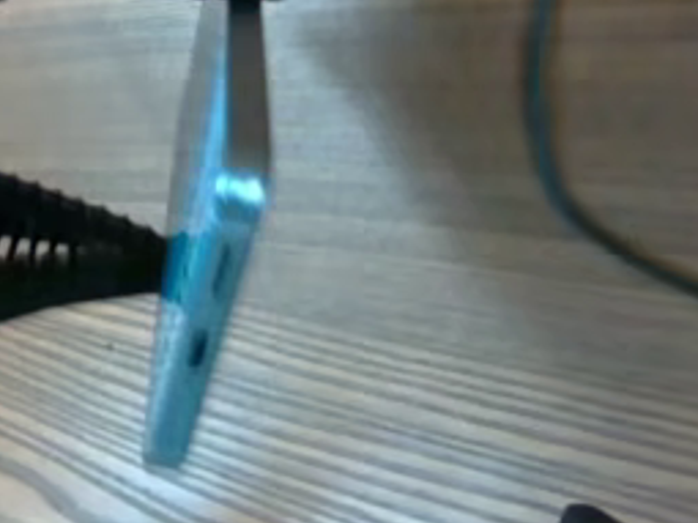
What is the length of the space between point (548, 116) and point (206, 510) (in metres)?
0.227

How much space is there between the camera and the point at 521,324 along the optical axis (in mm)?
321

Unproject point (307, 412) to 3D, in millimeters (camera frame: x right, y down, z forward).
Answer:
(-18, 61, 367)

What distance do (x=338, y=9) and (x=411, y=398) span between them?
14.8cm

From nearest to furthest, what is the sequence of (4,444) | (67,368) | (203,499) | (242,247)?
1. (242,247)
2. (203,499)
3. (67,368)
4. (4,444)

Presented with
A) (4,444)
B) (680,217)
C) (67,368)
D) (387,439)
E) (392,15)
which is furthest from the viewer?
(4,444)

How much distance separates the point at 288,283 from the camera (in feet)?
1.186

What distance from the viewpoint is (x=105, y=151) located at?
0.396m

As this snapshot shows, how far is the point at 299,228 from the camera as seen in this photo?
355mm

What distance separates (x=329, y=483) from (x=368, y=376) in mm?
50

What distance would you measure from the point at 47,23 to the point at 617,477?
30.5cm

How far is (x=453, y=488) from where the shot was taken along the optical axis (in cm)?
34.3

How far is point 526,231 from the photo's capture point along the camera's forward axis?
12.39 inches

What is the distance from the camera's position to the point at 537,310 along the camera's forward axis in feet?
1.044

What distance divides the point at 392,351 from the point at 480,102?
9.8 centimetres

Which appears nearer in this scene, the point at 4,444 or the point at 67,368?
the point at 67,368

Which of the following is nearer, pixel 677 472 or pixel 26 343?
pixel 677 472

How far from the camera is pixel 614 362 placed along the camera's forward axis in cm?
30.9

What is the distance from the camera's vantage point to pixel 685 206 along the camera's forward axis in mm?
292

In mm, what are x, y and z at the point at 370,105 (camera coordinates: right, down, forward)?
(7, -58, 333)

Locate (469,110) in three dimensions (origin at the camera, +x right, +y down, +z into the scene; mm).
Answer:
(40, -52, 316)

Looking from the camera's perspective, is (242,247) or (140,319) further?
(140,319)

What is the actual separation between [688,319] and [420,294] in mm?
87
